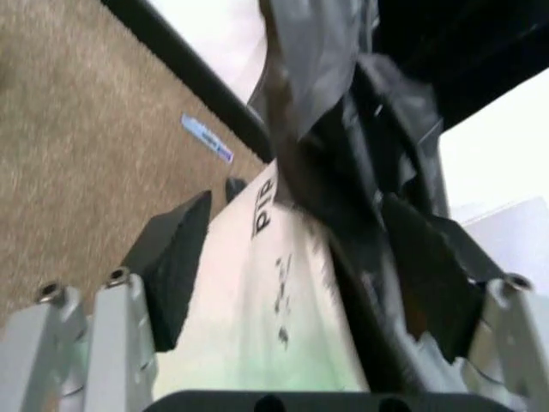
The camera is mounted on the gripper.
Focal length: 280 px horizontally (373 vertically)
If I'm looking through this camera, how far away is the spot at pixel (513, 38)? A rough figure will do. roughly 34 cm
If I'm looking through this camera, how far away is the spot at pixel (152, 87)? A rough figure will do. roughly 44 cm
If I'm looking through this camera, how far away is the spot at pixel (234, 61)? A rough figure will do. roughly 47 cm
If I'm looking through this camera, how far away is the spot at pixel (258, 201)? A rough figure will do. roughly 22 cm
